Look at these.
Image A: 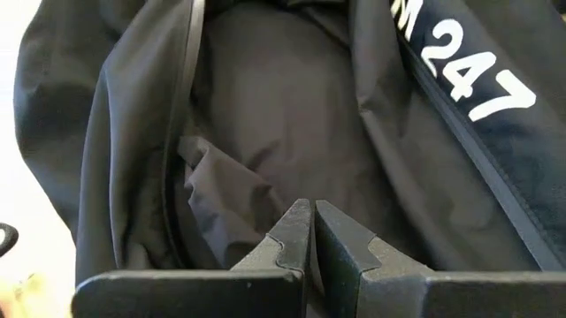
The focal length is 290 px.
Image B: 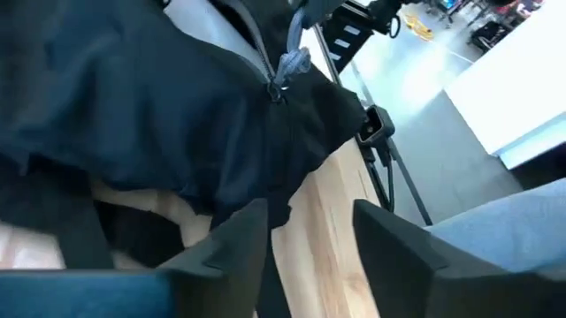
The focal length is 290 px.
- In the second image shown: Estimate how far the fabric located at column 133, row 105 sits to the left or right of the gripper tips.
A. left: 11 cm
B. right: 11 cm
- A.
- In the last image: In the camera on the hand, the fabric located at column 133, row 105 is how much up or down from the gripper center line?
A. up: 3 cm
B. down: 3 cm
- A.
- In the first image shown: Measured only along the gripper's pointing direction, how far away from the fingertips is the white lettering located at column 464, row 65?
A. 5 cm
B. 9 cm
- B.
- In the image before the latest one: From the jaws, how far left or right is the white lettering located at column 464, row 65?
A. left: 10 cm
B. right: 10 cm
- B.
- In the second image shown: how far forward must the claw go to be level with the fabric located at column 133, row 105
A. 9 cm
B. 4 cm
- A.
